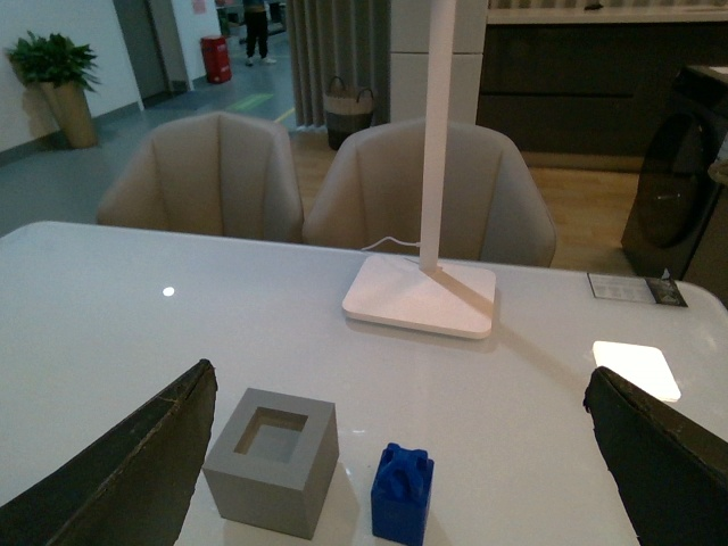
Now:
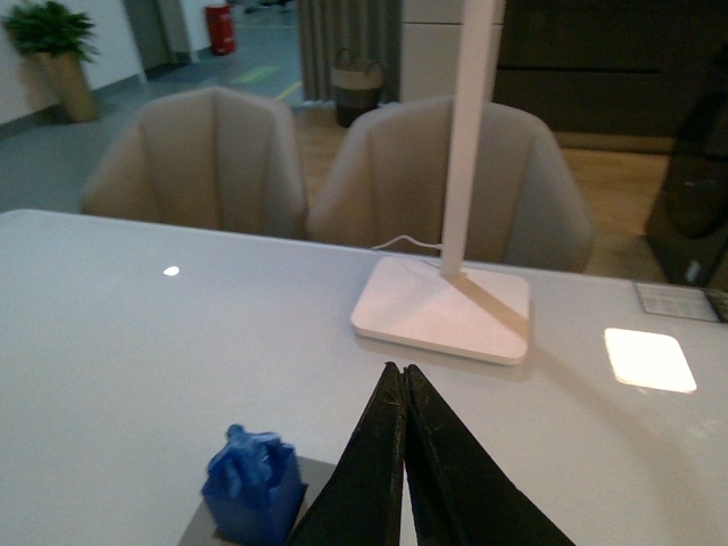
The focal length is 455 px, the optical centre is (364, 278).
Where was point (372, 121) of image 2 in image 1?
[359, 140]
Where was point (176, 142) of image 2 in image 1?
[185, 161]
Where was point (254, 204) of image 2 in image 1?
[254, 215]
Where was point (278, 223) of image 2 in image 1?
[276, 231]
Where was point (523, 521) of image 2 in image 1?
on the gripper
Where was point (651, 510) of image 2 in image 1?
[587, 444]
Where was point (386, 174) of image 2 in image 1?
[372, 186]
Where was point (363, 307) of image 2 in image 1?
[352, 295]
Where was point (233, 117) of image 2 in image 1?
[236, 138]
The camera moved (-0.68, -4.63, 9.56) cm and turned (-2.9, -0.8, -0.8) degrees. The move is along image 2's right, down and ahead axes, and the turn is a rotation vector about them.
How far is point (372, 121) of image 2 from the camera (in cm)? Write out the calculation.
Match in image 1: (359, 140)
Lens distortion: small
Corrected for the turn = (359, 140) rotated by (2.9, 0.8, 0.8) degrees = (367, 114)
Disparity in y = 114 - 121 = -7 px, too small to triangulate
Depth: about 80.4 cm
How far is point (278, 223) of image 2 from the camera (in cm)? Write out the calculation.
Match in image 1: (276, 231)
Lens distortion: small
Corrected for the turn = (276, 231) rotated by (2.9, 0.8, 0.8) degrees = (283, 207)
Disparity in y = 207 - 223 = -16 px
Pixels from centre = 207 - 278 = -71 px
Depth = (focal length * move down - pixels from centre * move ahead) / disparity = (455 * (-4.63) - (-71) * 9.56) / (-16) = (-2106.65 - (-678.76)) / (-16) = -1427.89 / (-16) = 89.2 cm
